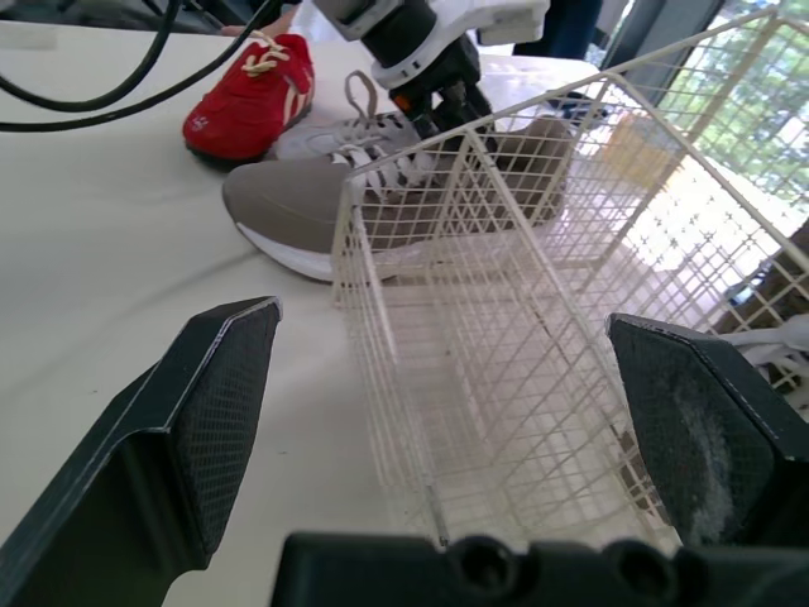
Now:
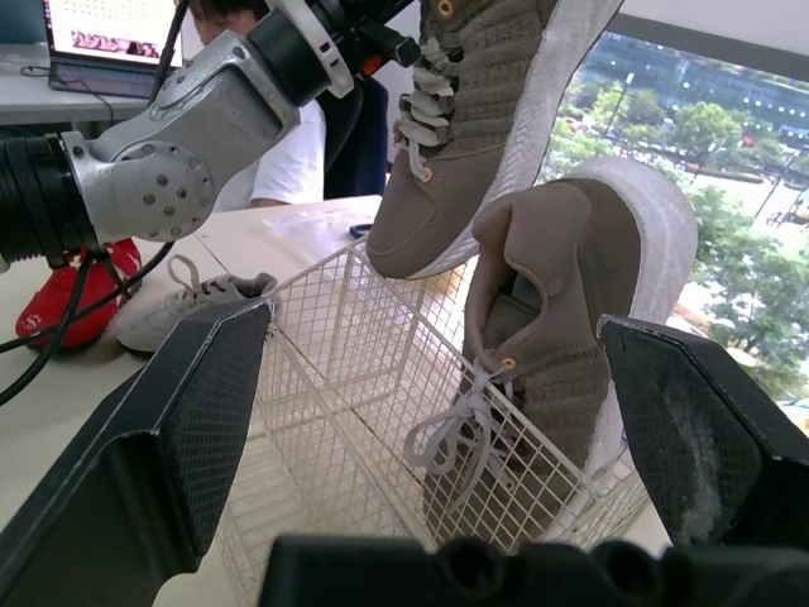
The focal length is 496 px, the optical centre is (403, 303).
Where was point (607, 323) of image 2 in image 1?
on the gripper
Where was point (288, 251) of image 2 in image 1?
hidden
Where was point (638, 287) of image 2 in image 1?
out of view
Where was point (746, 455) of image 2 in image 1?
on the gripper
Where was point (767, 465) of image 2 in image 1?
on the gripper
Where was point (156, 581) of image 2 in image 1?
on the gripper
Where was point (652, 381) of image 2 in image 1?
on the gripper
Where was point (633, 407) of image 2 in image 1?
on the gripper
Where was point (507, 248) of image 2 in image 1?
out of view
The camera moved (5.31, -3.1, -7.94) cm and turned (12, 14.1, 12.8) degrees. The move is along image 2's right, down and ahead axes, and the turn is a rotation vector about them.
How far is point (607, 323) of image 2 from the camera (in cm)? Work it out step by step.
Same point in image 1: it moves with the camera, so can't triangulate
Estimated depth: about 10.0 cm
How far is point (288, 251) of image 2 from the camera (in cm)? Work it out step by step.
Same point in image 1: hidden, so can't triangulate
Estimated depth: about 68.4 cm
